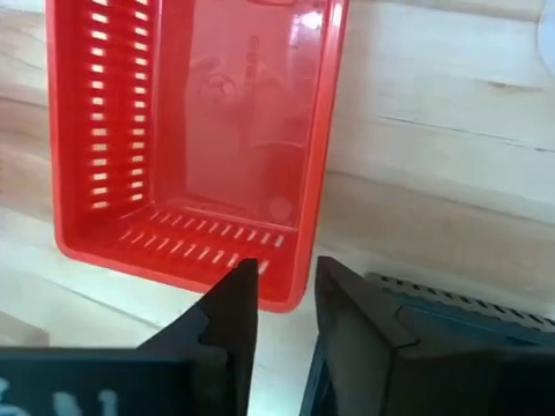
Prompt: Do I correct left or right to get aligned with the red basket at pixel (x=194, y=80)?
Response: left

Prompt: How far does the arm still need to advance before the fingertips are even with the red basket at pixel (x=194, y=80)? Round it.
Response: ~12 centimeters

